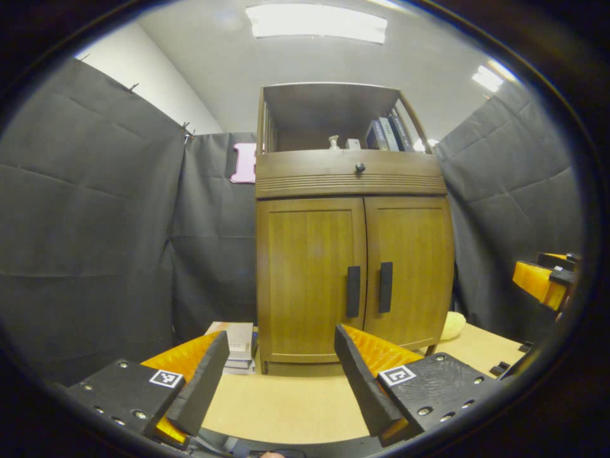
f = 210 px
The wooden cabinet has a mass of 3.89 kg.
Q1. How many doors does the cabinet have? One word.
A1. Two

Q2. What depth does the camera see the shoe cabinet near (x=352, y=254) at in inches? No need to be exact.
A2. 20 inches

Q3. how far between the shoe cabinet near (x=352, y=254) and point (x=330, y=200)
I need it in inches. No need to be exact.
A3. 7 inches

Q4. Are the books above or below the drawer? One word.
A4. Above

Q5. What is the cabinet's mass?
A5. 3.89 kg

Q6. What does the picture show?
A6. A wide-angle view from between two black and orange gripper fingers facing a wooden cabinet on a light tabletop, with dark curtains around it.

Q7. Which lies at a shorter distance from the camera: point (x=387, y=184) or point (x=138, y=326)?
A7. Point (x=387, y=184)

